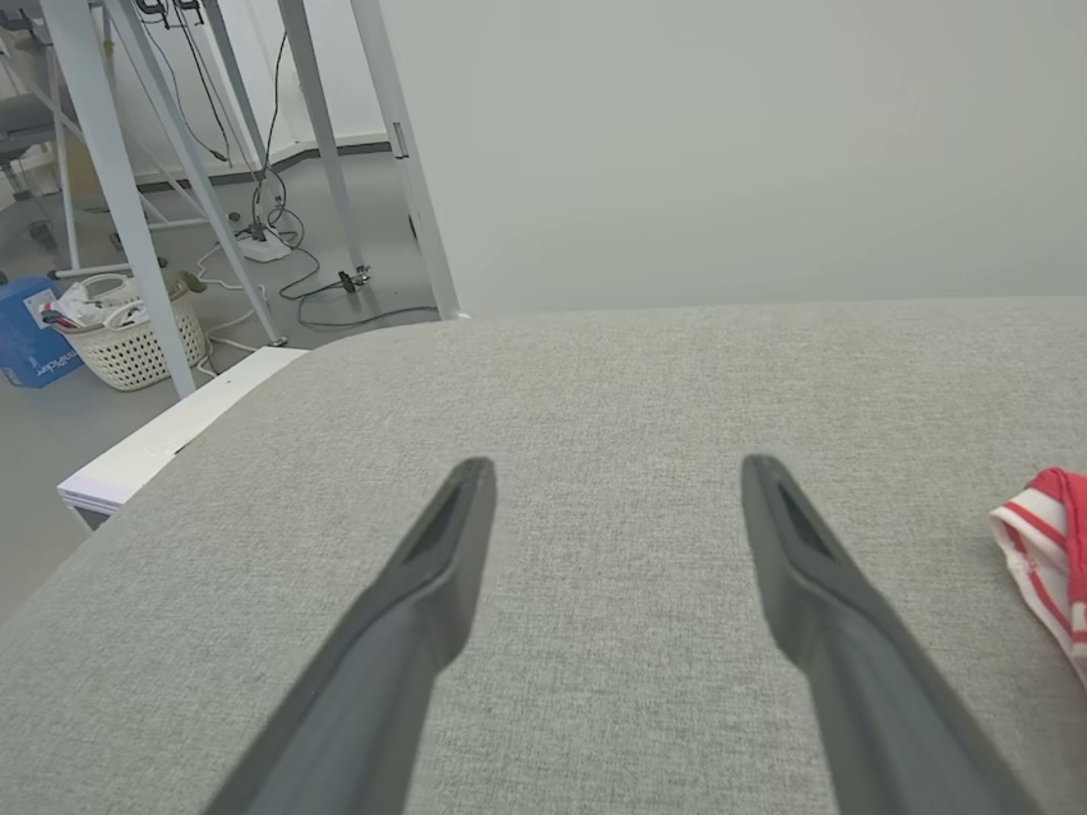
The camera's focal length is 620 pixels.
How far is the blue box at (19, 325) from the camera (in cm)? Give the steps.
Real span ≈ 22.5 cm
Opposite edges: (3, 286), (45, 384)
Span in pixels = √((45 - 3)² + (384 - 286)²) = 107 px
Depth = focal length × real span / span in pixels = 620 × 22.5 / 107 = 130.4 cm
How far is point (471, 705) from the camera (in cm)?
20.6
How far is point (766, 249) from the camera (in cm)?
62.9
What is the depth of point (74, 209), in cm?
211.1
